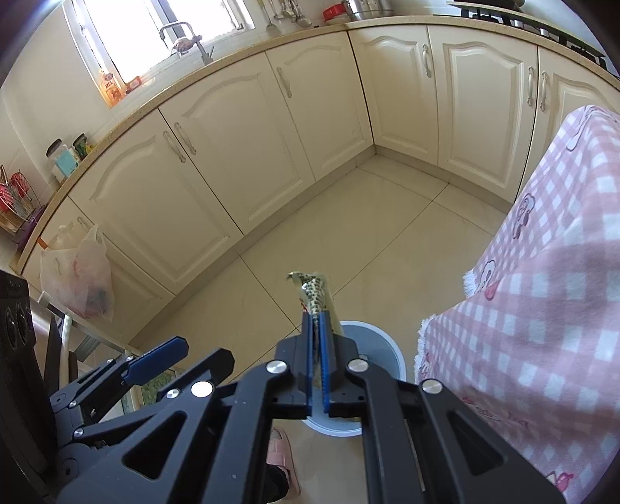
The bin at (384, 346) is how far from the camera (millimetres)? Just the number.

462

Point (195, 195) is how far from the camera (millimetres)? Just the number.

780

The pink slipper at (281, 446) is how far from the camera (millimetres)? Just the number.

527

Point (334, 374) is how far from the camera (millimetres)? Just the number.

75

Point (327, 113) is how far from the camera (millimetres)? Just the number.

915

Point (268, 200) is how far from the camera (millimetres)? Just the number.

999

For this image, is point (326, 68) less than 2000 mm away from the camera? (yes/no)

Yes.

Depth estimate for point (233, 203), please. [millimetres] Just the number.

901

